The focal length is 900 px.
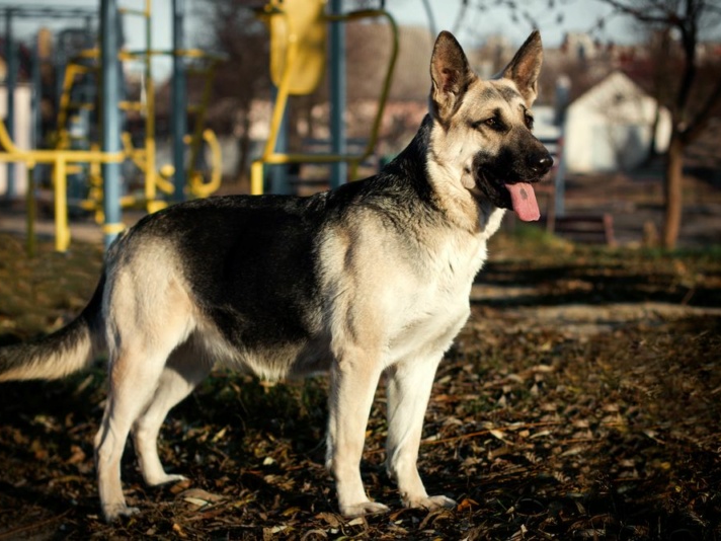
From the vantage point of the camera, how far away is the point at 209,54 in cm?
1144

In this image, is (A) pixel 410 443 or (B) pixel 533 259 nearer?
(A) pixel 410 443

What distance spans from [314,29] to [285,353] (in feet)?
13.5

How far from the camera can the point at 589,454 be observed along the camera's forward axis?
474cm

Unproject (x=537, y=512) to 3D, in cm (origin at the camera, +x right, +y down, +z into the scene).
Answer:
(79, 108, 405)

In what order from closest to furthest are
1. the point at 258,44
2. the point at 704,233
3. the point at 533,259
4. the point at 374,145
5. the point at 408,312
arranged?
the point at 408,312, the point at 374,145, the point at 533,259, the point at 704,233, the point at 258,44

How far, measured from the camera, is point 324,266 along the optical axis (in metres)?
4.28

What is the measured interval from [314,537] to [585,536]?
1187mm

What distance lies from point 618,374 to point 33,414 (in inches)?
156

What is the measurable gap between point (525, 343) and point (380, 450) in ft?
6.75

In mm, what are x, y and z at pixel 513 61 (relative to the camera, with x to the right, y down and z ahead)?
(778, -1060, 4573)

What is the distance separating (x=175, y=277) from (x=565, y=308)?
15.5 feet

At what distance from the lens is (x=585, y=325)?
7.48m

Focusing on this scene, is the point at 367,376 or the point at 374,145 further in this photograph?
the point at 374,145

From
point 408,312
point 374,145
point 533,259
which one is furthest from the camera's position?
point 533,259

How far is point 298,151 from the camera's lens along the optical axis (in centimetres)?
3123

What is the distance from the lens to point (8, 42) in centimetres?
2311

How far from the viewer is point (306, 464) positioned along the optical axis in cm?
508

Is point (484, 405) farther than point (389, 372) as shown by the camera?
Yes

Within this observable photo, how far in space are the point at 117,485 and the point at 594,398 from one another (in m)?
2.80

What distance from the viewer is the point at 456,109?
427 centimetres

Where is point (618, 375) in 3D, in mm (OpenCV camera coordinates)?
(1648, 670, 5771)

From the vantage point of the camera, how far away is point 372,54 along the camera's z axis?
131ft
